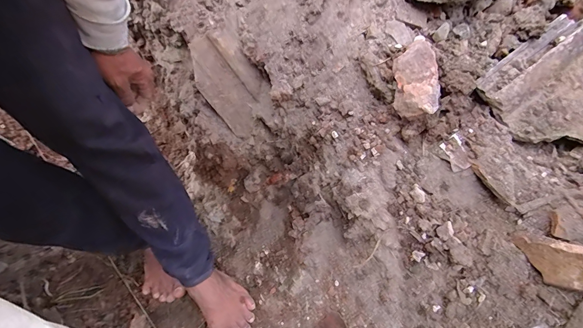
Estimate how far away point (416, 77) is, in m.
0.443
